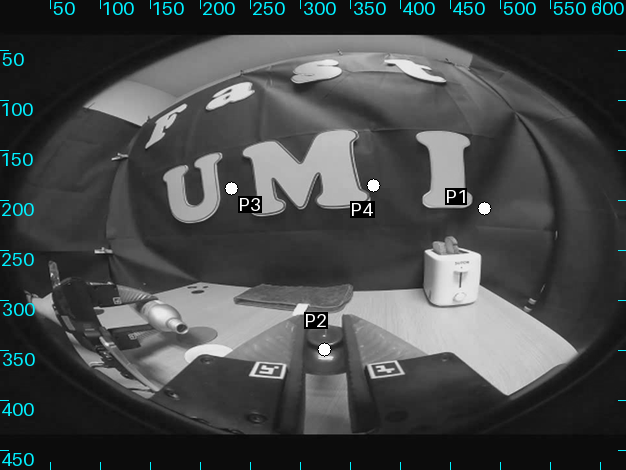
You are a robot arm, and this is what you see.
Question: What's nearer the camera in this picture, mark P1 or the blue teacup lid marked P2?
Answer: The blue teacup lid marked P2

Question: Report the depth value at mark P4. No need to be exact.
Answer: 48 cm

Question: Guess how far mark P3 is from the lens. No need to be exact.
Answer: 59 cm

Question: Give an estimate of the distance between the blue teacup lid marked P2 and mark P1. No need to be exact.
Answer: 60 cm

